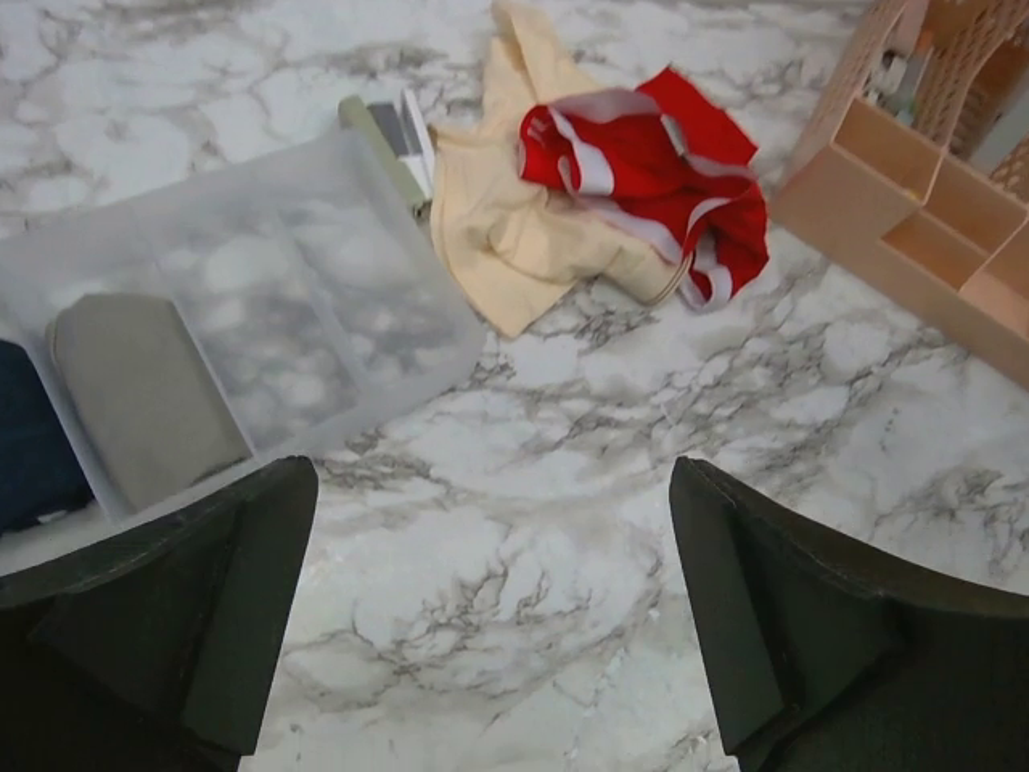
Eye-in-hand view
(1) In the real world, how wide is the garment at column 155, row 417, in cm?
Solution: 6.6 centimetres.
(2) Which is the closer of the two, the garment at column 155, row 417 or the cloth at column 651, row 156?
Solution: The garment.
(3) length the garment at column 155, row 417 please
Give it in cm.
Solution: 11.6 centimetres.
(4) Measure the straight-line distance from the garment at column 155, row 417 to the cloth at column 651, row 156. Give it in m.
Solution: 0.369 metres.
